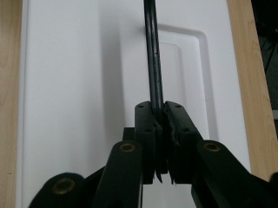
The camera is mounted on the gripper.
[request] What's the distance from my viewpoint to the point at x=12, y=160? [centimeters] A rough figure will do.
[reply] 23
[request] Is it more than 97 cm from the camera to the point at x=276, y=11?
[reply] yes
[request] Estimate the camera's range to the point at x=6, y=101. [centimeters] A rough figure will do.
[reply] 24
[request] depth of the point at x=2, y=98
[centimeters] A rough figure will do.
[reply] 24
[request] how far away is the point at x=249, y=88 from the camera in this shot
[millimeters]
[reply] 382
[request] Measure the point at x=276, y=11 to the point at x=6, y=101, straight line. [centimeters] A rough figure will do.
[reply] 162
